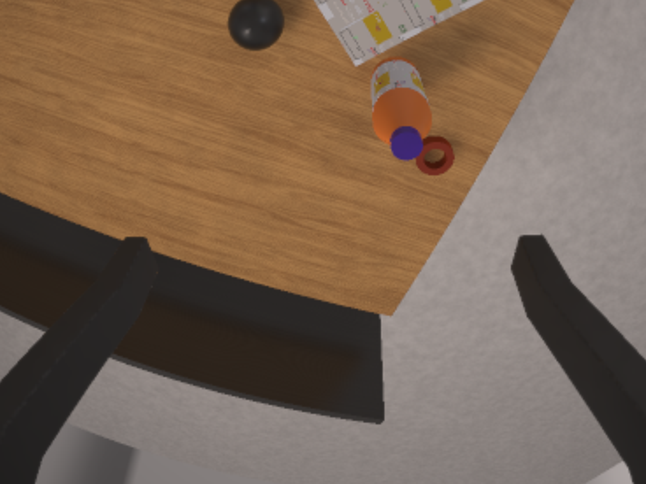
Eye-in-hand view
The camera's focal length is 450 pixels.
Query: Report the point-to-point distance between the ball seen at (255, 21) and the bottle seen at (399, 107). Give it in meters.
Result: 0.184 m
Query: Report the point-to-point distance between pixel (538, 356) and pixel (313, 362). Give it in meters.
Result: 2.193 m
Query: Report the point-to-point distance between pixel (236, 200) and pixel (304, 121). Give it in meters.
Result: 0.176 m
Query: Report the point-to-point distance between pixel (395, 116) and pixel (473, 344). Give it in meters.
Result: 2.242 m
